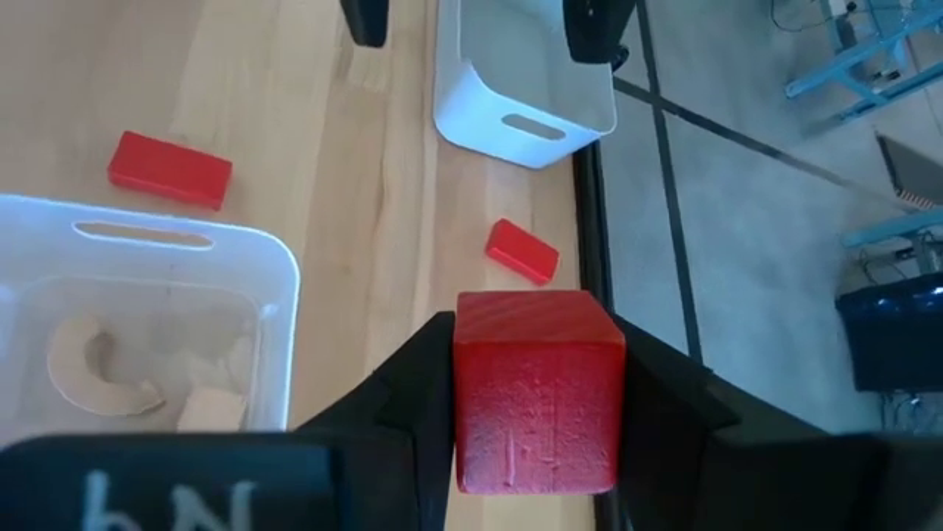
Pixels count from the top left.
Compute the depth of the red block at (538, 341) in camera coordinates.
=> 8.5 cm
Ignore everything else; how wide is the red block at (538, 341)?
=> 2.9 cm
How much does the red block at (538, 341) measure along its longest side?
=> 4.1 cm
